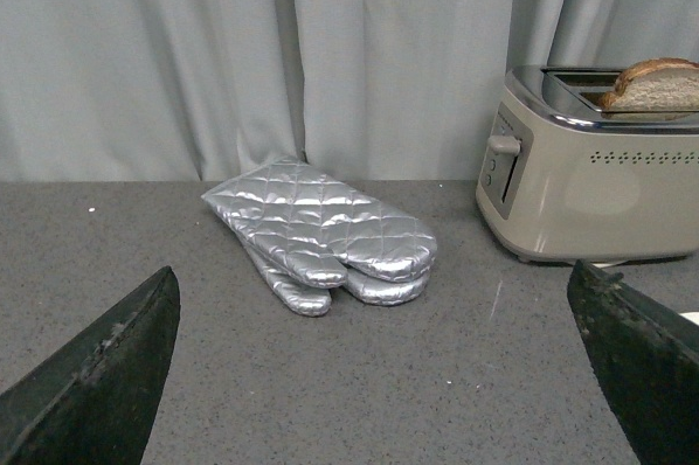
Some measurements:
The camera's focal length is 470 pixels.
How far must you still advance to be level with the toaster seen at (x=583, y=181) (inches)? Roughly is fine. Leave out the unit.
13
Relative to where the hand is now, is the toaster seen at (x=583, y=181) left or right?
right
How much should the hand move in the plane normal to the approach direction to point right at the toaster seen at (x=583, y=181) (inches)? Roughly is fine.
10 right, then 6 down
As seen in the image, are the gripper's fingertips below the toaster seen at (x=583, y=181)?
yes
